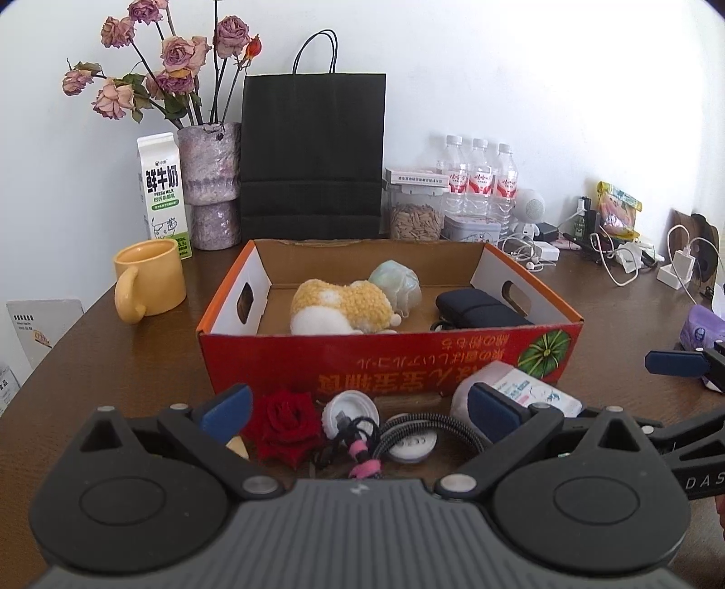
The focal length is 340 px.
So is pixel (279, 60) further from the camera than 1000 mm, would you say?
no

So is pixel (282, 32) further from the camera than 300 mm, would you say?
yes

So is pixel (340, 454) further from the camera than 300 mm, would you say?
no

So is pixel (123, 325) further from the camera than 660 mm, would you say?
no

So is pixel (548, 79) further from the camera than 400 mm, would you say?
yes

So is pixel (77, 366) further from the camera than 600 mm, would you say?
no

